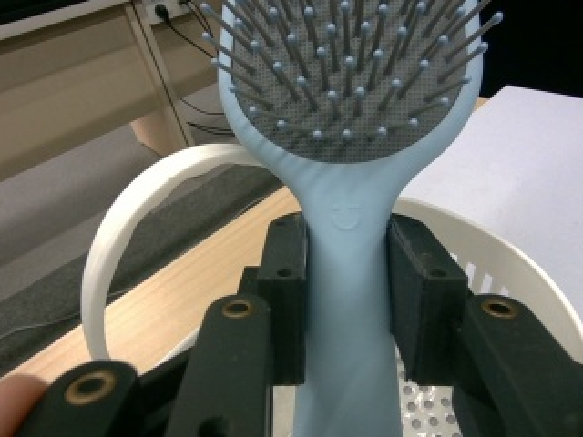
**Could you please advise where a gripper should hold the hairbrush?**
By its smooth handle

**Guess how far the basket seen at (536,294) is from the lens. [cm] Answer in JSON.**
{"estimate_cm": 13.3}

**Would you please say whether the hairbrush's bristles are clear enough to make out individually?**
Yes, they're clear enough

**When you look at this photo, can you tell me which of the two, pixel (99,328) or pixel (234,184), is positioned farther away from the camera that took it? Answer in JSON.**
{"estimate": "pixel (234,184)"}

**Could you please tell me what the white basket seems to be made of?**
The white basket seems to be made of plastic.

